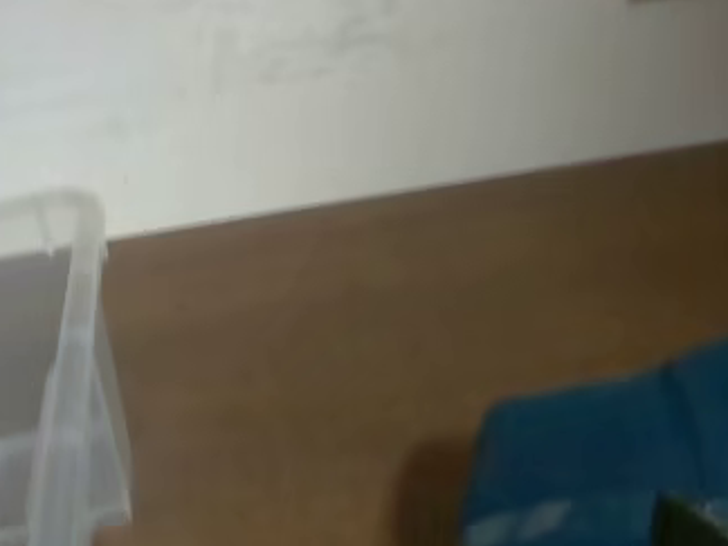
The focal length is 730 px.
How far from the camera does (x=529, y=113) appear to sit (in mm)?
640

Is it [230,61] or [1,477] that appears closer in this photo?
[1,477]

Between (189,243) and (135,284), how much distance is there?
72mm

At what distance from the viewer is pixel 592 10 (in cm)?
60.7

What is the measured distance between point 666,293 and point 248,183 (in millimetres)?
326

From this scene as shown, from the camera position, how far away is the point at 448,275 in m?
0.516

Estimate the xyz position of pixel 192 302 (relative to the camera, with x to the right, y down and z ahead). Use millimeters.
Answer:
(-122, 21, 505)

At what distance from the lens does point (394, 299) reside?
1.610 ft

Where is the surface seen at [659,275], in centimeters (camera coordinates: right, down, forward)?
(18.3, 0.2, 49.8)

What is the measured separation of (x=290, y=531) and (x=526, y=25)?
447 mm

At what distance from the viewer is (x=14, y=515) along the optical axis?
0.332 metres

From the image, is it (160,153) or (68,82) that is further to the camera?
(160,153)

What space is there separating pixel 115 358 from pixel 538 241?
0.308 m

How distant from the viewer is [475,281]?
505 millimetres

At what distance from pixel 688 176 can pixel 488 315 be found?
0.264 meters

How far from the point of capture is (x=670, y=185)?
0.616 metres

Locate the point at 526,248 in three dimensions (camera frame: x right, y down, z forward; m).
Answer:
(0.112, -0.017, 0.542)

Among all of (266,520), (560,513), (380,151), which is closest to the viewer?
(560,513)

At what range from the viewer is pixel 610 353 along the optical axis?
425mm

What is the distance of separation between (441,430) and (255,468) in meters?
0.095

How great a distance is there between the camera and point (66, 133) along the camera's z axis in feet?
1.855

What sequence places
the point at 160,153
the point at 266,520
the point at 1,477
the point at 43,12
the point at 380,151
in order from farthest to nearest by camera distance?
the point at 380,151 > the point at 160,153 > the point at 43,12 > the point at 1,477 > the point at 266,520
